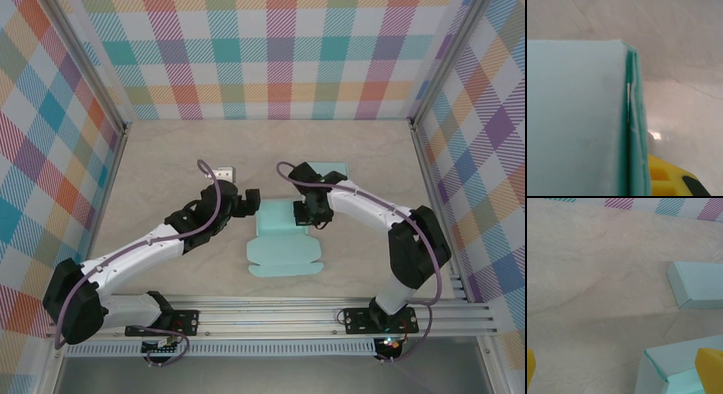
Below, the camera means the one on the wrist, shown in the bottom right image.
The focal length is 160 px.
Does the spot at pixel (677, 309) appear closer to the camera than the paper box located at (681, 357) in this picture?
No.

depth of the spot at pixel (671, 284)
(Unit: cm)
38.7 cm.

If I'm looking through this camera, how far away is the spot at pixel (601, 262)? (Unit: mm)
367 mm.

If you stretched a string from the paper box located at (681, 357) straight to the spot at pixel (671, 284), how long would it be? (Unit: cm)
23.7 cm.

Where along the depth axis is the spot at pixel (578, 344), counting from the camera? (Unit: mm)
264 mm.

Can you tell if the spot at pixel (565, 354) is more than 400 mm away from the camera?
No.

